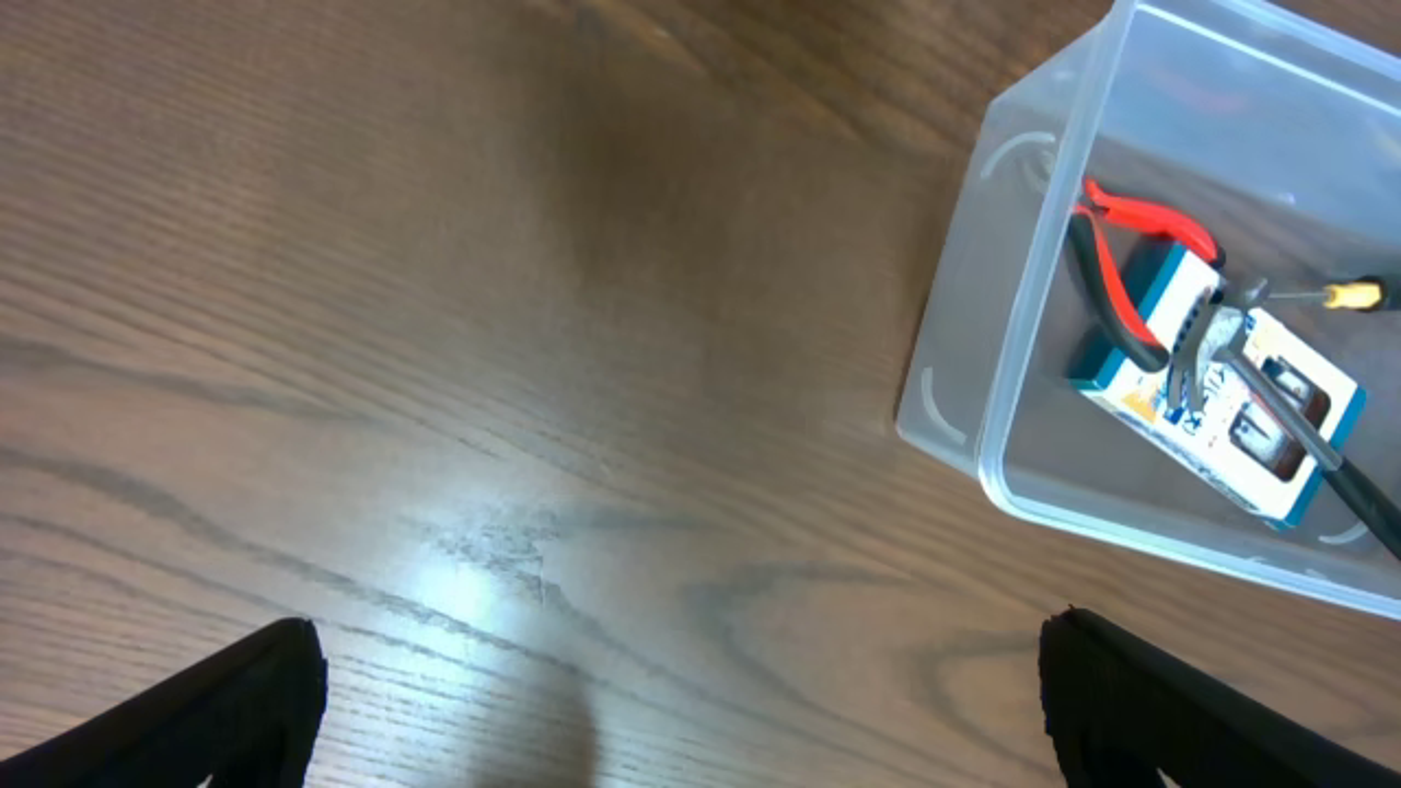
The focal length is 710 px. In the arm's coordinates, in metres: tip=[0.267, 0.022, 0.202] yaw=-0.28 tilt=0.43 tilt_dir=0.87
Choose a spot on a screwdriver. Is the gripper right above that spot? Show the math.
Screwdriver: at (1369, 294)
Going straight down, the gripper lands at: (611, 441)
Gap right in the picture: about 0.358 m
Gap up in the picture: about 0.072 m
Picture right, in the arm's axes = (cos(yaw), sin(yaw)) = (cos(-0.28), sin(-0.28)) = (0.961, -0.276)
Picture up, in the arm's axes = (-sin(yaw), cos(yaw)) = (0.276, 0.961)
Move = gap right * picture right + gap up * picture up = 0.358 * (0.961, -0.276) + 0.072 * (0.276, 0.961) = (0.364, -0.030) m
New position = tip + move = (0.267, 0.022) + (0.364, -0.030) = (0.631, -0.008) m
Length of the move = sqrt(0.364^2 + (-0.030)^2) = 0.365 m
Lined up (within 0.02 m)? 0.365 >= 0.02, so no
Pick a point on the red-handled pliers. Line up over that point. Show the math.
Red-handled pliers: at (1126, 211)
Going straight down, the gripper lands at: (611, 441)
Gap right in the picture: about 0.234 m
Gap up in the picture: about 0.107 m
Picture right, in the arm's axes = (cos(yaw), sin(yaw)) = (cos(-0.28), sin(-0.28)) = (0.961, -0.276)
Picture up, in the arm's axes = (-sin(yaw), cos(yaw)) = (0.276, 0.961)
Move = gap right * picture right + gap up * picture up = 0.234 * (0.961, -0.276) + 0.107 * (0.276, 0.961) = (0.254, 0.038) m
New position = tip + move = (0.267, 0.022) + (0.254, 0.038) = (0.521, 0.060) m
Length of the move = sqrt(0.254^2 + 0.038^2) = 0.257 m
Lined up before the move (within 0.02 m)? 0.257 >= 0.02, so no
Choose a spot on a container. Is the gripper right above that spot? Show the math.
Container: at (1218, 106)
Going straight down, the gripper lands at: (611, 441)
Gap right in the picture: about 0.242 m
Gap up in the picture: about 0.142 m
Picture right, in the arm's axes = (cos(yaw), sin(yaw)) = (cos(-0.28), sin(-0.28)) = (0.961, -0.276)
Picture up, in the arm's axes = (-sin(yaw), cos(yaw)) = (0.276, 0.961)
Move = gap right * picture right + gap up * picture up = 0.242 * (0.961, -0.276) + 0.142 * (0.276, 0.961) = (0.272, 0.070) m
New position = tip + move = (0.267, 0.022) + (0.272, 0.070) = (0.539, 0.092) m
Length of the move = sqrt(0.272^2 + 0.070^2) = 0.281 m
Lined up (within 0.02 m)? 0.281 >= 0.02, so no
